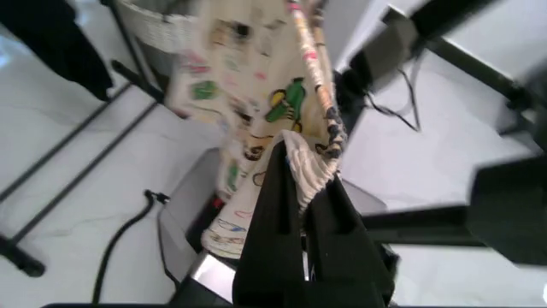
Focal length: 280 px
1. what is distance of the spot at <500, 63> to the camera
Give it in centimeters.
155
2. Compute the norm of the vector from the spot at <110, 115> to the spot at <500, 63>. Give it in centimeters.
202
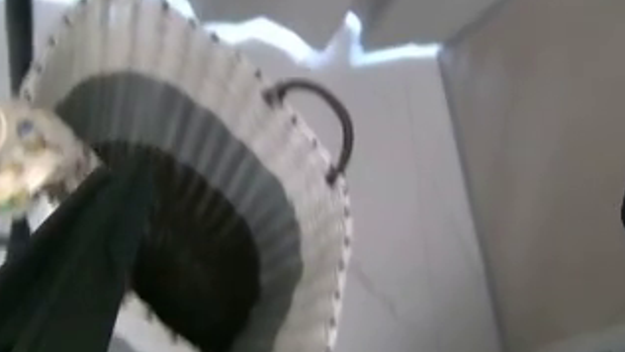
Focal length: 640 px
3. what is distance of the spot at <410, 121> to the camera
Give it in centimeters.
145
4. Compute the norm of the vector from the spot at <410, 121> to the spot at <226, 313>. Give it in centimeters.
66
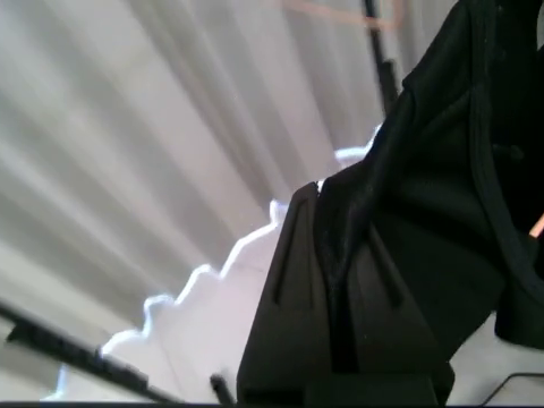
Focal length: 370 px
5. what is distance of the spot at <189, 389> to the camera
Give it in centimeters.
112
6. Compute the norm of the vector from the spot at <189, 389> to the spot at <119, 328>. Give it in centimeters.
35
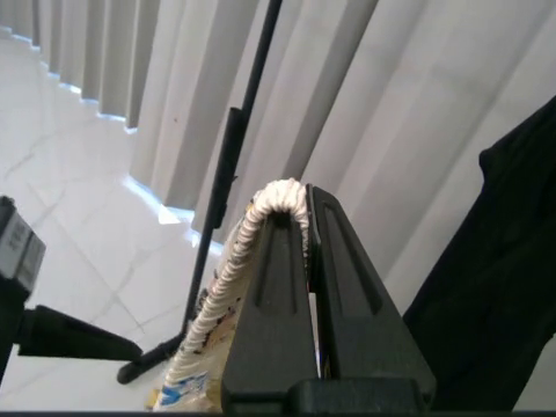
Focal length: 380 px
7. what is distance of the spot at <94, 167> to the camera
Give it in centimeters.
158
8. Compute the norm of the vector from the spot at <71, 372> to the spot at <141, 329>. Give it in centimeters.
21
